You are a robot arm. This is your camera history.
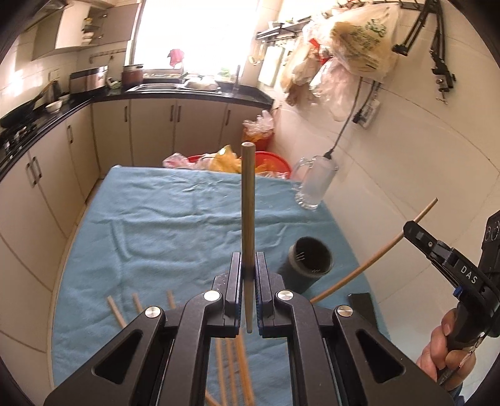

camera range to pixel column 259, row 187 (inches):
23.2
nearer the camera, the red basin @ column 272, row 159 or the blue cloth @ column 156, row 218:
blue cloth
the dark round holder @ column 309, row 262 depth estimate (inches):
13.9
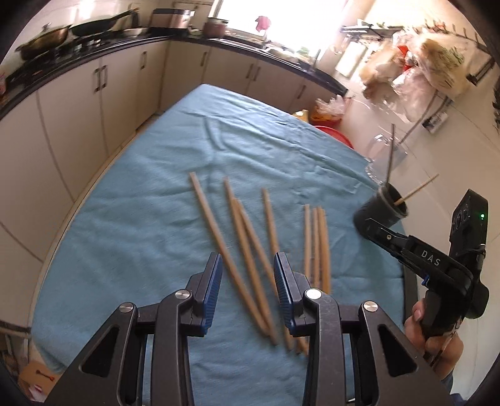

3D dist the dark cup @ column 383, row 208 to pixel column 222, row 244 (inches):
11.3
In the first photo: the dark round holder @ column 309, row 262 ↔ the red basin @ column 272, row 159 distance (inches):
28.9
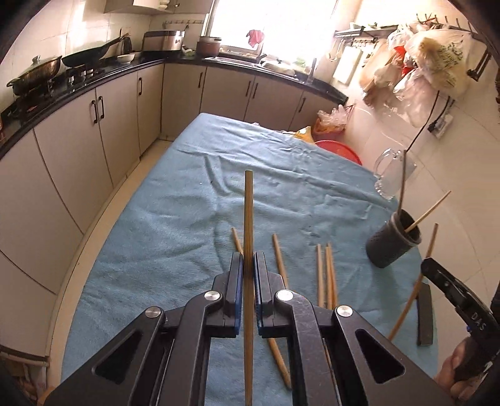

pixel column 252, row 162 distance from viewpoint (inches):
16.1
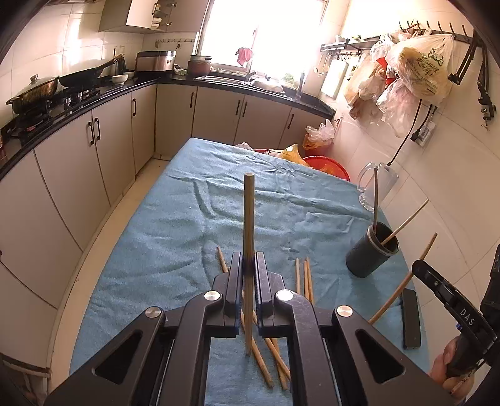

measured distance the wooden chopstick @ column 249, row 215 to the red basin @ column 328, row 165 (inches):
40.2
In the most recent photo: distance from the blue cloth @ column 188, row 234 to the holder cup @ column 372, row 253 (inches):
13.4
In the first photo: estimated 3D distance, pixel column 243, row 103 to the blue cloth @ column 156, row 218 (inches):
46.8
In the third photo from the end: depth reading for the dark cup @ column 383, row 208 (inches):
11.3
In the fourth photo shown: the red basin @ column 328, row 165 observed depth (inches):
39.0
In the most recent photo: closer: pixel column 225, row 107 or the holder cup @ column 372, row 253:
holder cup @ column 372, row 253
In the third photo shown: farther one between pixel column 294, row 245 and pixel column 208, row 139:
pixel column 208, row 139
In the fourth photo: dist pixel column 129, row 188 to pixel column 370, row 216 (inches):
61.0
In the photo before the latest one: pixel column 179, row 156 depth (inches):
14.2
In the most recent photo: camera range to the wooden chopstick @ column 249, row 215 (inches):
4.1
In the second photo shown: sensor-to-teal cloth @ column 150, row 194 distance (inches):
9.0
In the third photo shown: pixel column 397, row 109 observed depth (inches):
25.0
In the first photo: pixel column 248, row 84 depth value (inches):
62.7
